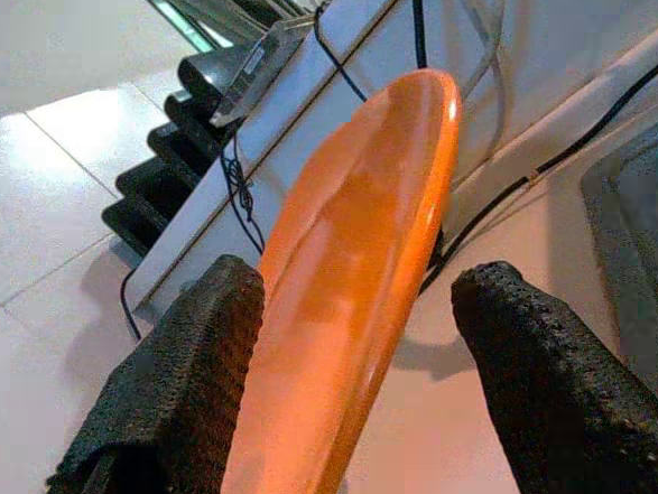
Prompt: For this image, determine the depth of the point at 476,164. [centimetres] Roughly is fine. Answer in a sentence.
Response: In this image, the depth of the point at 476,164 is roughly 43 centimetres.

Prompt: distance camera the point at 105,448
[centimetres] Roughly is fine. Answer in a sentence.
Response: The point at 105,448 is at a depth of 6 centimetres.

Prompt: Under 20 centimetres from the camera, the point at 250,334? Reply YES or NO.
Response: YES.

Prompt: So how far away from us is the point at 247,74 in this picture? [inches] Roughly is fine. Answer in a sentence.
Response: The distance between the lens and the point at 247,74 is 16 inches.

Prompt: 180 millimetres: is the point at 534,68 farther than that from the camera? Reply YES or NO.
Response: YES.

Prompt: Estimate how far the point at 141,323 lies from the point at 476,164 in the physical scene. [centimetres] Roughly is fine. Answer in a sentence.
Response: The point at 476,164 and the point at 141,323 are 60 centimetres apart.

